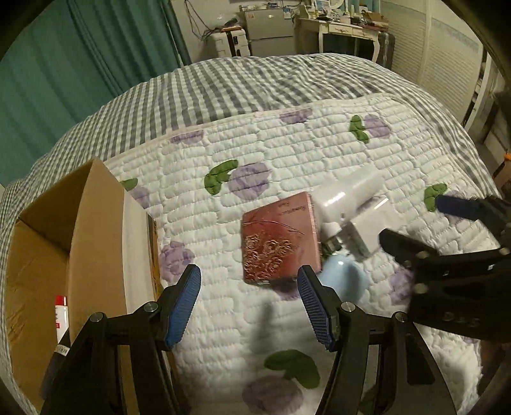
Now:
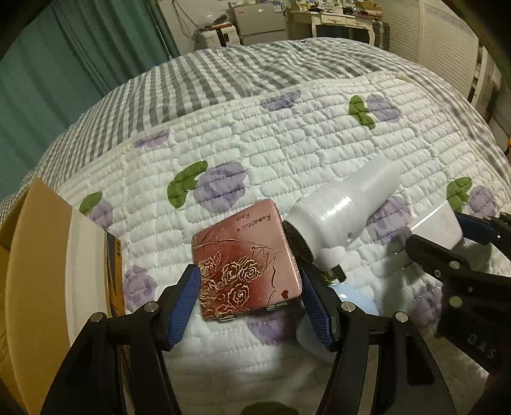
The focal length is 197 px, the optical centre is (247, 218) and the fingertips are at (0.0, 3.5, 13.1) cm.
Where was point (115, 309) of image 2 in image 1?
[155, 280]
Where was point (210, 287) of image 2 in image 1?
[253, 257]
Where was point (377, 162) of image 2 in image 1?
[367, 169]
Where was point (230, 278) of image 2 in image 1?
[269, 252]
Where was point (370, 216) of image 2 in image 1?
[359, 209]
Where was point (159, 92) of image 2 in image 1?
[188, 95]
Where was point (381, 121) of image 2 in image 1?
[374, 137]
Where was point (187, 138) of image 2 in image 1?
[219, 140]
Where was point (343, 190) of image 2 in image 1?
[339, 188]
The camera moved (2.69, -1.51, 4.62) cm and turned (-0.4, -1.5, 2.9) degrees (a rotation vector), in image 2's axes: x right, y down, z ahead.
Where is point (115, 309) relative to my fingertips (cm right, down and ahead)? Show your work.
Same point in image 1: (155, 280)
Lens distortion: too large to triangulate
Depth by eye ≈ 12.1 cm
Right of the camera ≈ -10.7 cm
Down from the camera ≈ 7.4 cm
Offset = (right, down, depth) - fingertips = (-10.7, 7.4, 12.1) - (0.0, 3.5, 13.1) = (-10.7, 3.9, -1.0) cm
Between the fingers? no
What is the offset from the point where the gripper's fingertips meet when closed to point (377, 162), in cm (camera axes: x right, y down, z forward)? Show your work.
Same point in image 1: (367, 169)
Lens distortion: too large to triangulate
Depth by eye ≈ 12.2 cm
Right of the camera ≈ 9.9 cm
Down from the camera ≈ -4.4 cm
Offset = (right, down, depth) - fingertips = (9.9, -4.4, 12.2) - (0.0, 3.5, 13.1) = (9.9, -7.9, -0.9) cm
Between the fingers? no
